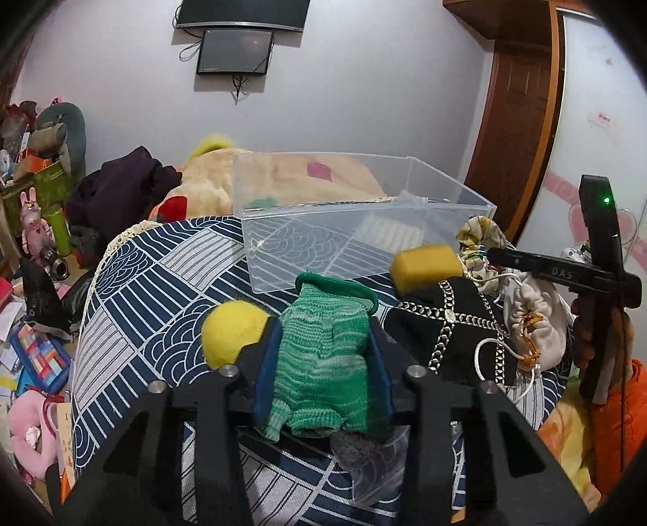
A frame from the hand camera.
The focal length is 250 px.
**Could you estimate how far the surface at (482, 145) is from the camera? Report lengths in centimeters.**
~178.8 centimeters

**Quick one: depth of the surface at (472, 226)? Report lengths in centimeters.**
~21.5 centimeters

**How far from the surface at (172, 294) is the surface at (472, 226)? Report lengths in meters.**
~0.286 meters

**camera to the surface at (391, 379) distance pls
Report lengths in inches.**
~2.9 inches

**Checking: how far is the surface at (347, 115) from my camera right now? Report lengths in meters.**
~1.455 meters

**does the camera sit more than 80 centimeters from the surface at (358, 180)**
no

